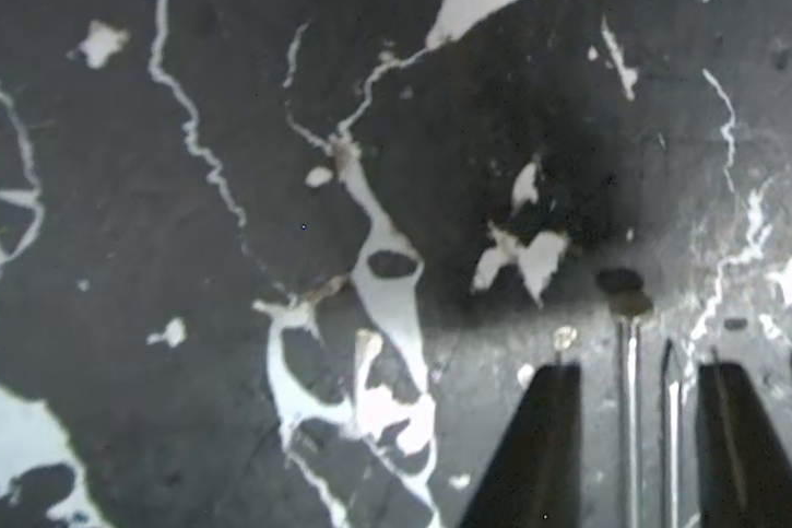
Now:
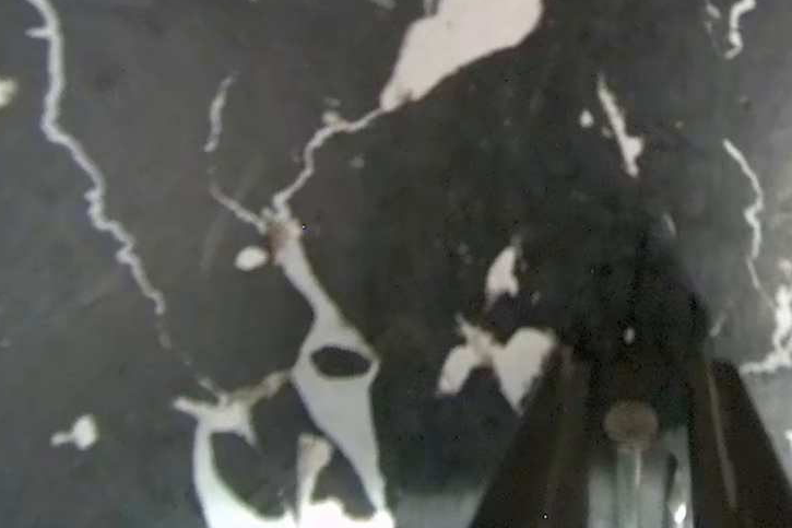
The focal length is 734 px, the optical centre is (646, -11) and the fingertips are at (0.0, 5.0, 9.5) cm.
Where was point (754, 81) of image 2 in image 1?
[725, 20]
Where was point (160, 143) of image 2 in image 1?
[246, 81]
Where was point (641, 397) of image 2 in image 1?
[640, 288]
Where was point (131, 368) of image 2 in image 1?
[216, 275]
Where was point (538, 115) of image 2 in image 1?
[553, 51]
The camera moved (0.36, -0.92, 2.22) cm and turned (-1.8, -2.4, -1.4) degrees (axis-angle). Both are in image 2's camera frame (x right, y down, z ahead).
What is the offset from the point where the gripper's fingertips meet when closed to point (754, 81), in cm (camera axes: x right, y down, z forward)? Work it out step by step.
In image 1: (725, 20)
Lens distortion: small
With the camera's turn undone = (725, 20) rotated by (1.8, 2.4, 1.4) degrees = (756, -1)
Disparity in y = -1 - 81 = -82 px
Pixels from centre = -1 - (-11) = 10 px
Depth = (focal length × move down - pixels from centre × move ahead) / disparity = (734 × (-0.92) - 10 × 2.22) / (-82) = (-675.28 - 22.2) / (-82) = -697.48 / (-82) = 8.5 cm
Right of the camera = (x - centre x) × depth / focal length = (754 - 646) × 8.5 / 734 = 1.3 cm
Down from the camera = (y - centre y) × depth / focal length = (81 - (-11)) × 8.5 / 734 = 1.1 cm
From the fingertips = (right, down, depth) - fingertips = (1.3, 1.1, 8.5) - (0.0, 5.0, 9.5) = (1.3, -3.9, -1.0) cm
Would closing now pinch that exact spot? no
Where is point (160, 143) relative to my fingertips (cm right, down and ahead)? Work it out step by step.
In image 1: (246, 81)
Lens distortion: small
With the camera's turn undone = (246, 81) rotated by (1.8, 2.4, 1.4) degrees = (284, 47)
Disparity in x = 284 - 160 = 124 px
Pixels from centre = 284 - 646 = -362 px
Depth = (focal length × move right - pixels from centre × move ahead) / disparity = (734 × 0.36 - (-362) × 2.22) / 124 = (264.24 - (-803.64)) / 124 = 1067.88 / 124 = 8.6 cm
Right of the camera = (x - centre x) × depth / focal length = (160 - 646) × 8.6 / 734 = -5.7 cm
Down from the camera = (y - centre y) × depth / focal length = (143 - (-11)) × 8.6 / 734 = 1.8 cm
From the fingertips = (right, down, depth) - fingertips = (-5.7, 1.8, 8.6) - (0.0, 5.0, 9.5) = (-5.7, -3.2, -0.9) cm
Would closing now pinch that exact spot? no
